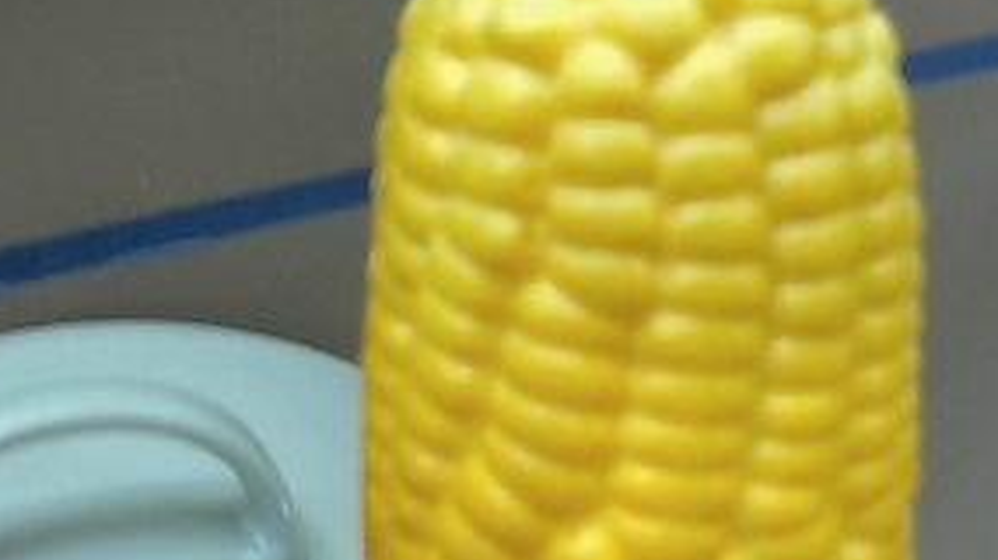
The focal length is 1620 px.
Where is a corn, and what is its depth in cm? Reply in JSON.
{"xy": [649, 306], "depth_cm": 10.3}
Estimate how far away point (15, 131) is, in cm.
34.9
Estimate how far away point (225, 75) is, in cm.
36.1
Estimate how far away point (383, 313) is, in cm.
11.5
